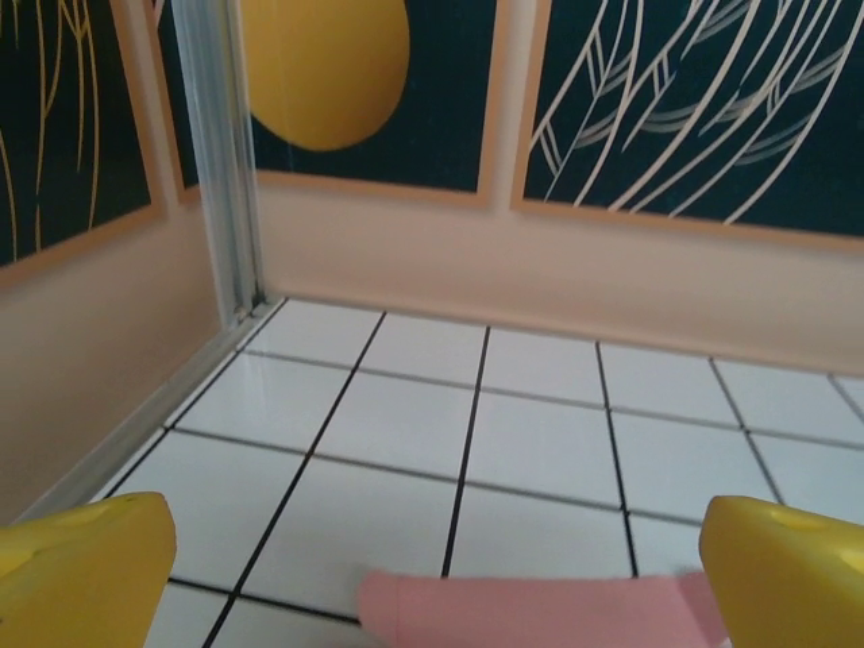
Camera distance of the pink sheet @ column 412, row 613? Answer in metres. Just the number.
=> 0.256
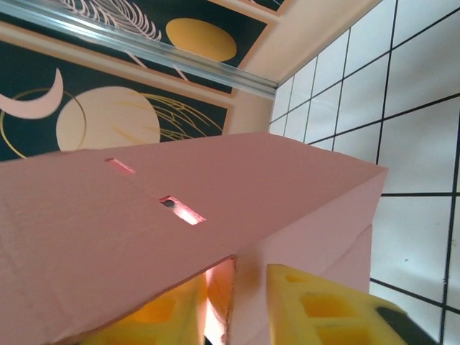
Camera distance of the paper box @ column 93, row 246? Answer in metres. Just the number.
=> 0.074
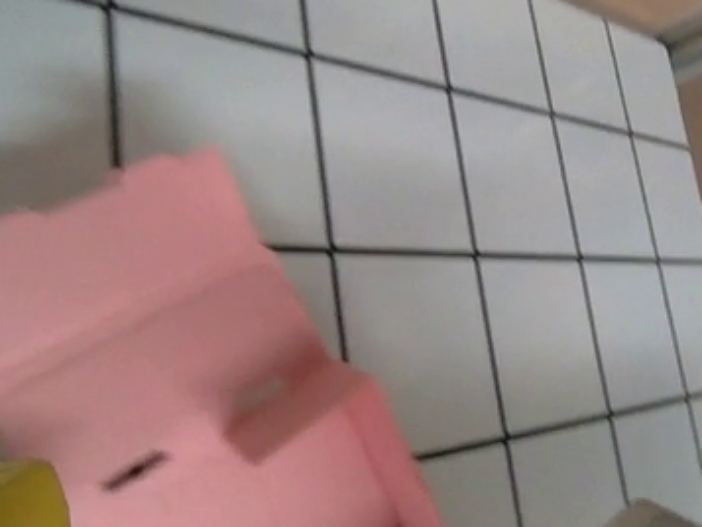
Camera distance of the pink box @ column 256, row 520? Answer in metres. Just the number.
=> 0.268
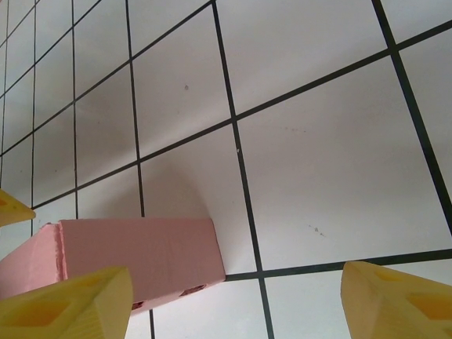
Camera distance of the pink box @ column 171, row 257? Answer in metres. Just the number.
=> 0.168
